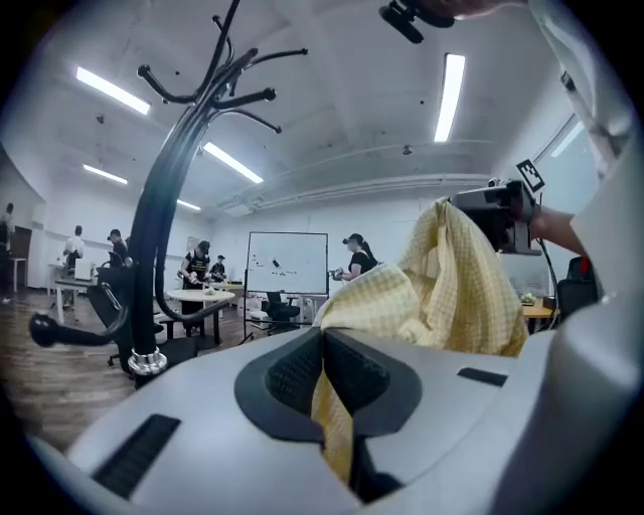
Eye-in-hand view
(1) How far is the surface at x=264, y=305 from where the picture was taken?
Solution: 311.3 centimeters
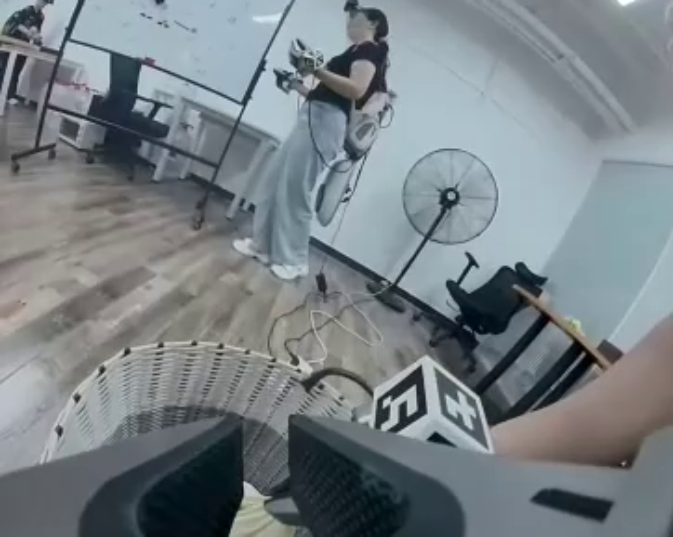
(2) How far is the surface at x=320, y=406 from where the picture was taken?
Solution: 38.9 centimeters
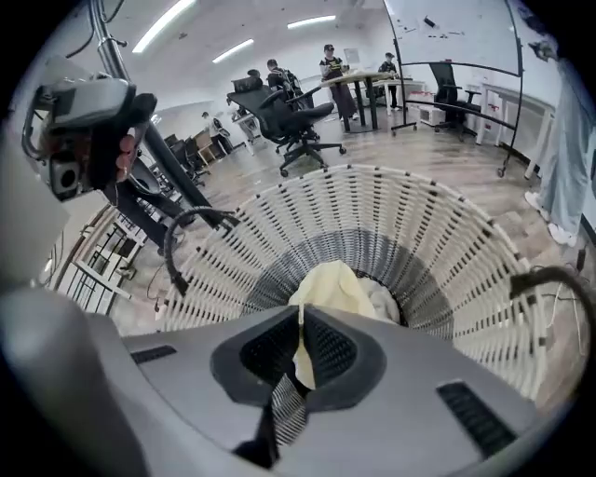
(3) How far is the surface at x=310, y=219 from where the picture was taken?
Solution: 27.2 centimeters
